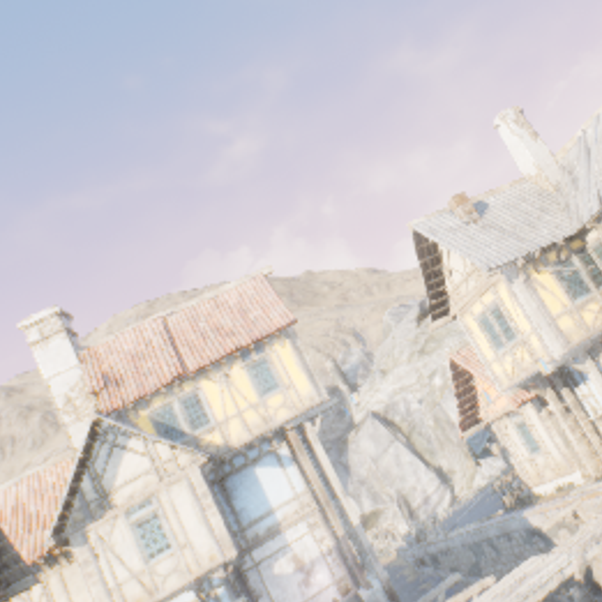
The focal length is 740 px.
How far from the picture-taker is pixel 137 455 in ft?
87.1

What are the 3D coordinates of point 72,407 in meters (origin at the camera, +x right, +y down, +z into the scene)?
(-7.47, 3.44, 28.94)

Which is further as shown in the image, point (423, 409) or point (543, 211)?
point (423, 409)

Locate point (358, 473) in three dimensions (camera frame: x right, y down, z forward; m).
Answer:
(5.39, 13.95, 63.71)

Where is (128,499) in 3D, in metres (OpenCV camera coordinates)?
(-5.02, 6.04, 26.22)

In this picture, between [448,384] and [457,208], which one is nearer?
[457,208]

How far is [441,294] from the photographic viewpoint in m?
24.8

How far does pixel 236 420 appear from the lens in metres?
27.1

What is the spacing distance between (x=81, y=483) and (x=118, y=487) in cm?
114

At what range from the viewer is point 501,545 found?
28.3 meters

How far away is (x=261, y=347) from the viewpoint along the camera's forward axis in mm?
27837

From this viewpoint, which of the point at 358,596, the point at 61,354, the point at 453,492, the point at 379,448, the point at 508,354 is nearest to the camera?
the point at 508,354

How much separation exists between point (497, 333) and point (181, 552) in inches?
467

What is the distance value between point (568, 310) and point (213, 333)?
13.3 m

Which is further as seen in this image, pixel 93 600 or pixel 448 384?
pixel 448 384

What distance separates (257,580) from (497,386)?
9.93 meters

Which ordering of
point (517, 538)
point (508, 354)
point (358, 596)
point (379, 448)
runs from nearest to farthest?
1. point (508, 354)
2. point (358, 596)
3. point (517, 538)
4. point (379, 448)

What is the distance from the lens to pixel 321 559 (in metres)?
26.5

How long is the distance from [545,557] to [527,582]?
4.84 feet

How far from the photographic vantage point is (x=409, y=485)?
201 feet

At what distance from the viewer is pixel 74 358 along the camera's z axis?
29376 mm

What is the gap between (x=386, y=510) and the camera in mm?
61180

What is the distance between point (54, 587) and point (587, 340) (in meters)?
18.2
